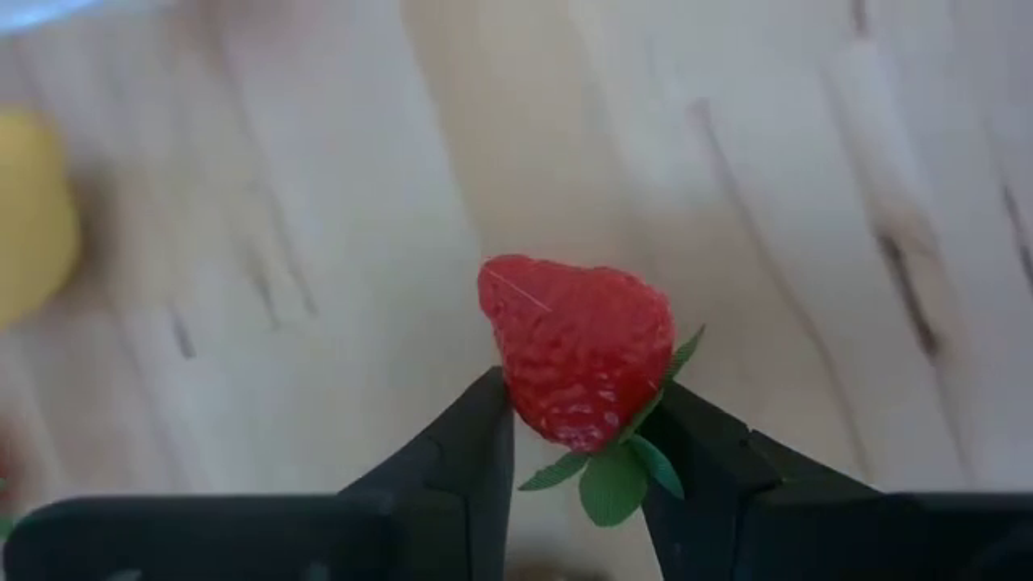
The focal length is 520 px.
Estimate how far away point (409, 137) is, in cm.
11.9
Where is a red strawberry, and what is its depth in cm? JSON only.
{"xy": [583, 325], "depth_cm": 8.7}
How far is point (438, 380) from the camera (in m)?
0.122
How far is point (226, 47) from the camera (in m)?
0.125
